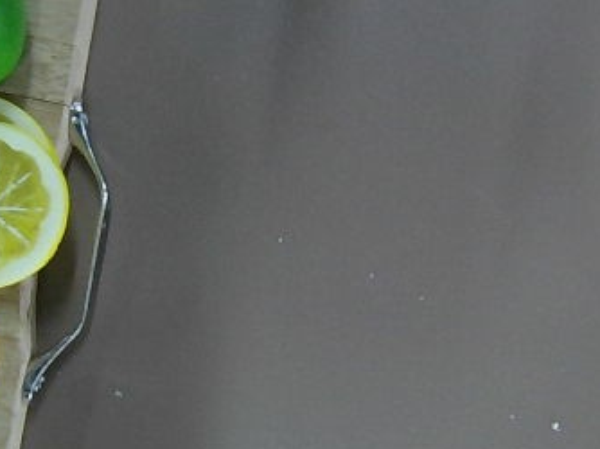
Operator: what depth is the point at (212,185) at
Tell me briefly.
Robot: Close to 33.4 centimeters.
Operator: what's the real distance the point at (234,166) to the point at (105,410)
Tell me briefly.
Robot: My estimate is 11.0 centimeters.
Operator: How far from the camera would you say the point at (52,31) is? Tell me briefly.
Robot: I'd say 32.0 centimeters.
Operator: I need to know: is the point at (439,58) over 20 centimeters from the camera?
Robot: Yes.
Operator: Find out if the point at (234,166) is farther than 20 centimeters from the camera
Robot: Yes.
